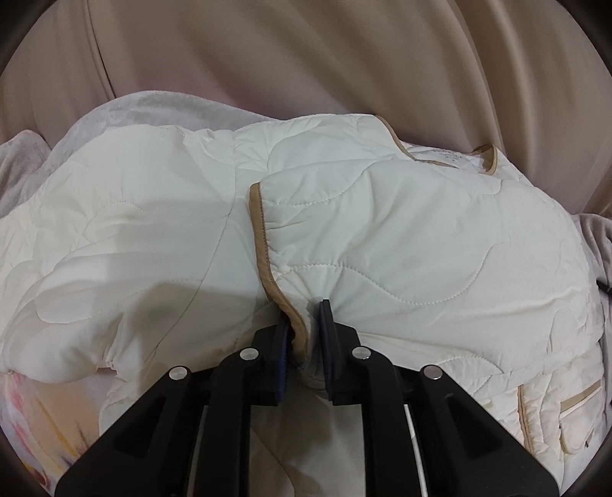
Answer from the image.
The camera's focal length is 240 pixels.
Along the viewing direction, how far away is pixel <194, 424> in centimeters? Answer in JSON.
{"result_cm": 5.3}
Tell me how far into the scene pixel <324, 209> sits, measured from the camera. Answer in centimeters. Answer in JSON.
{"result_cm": 13.9}
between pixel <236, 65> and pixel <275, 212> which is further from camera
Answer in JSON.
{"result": "pixel <236, 65>"}
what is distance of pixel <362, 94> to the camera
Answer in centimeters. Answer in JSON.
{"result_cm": 20.1}
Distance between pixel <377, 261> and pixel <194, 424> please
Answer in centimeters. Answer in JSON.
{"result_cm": 11.7}
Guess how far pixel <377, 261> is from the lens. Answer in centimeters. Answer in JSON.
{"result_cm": 12.7}
